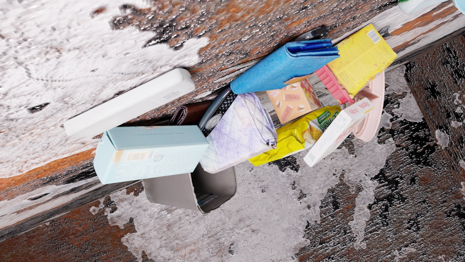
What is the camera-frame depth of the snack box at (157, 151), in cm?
54.3
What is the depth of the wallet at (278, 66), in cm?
48.4
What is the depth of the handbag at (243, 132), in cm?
71.3
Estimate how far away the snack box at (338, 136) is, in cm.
66.0
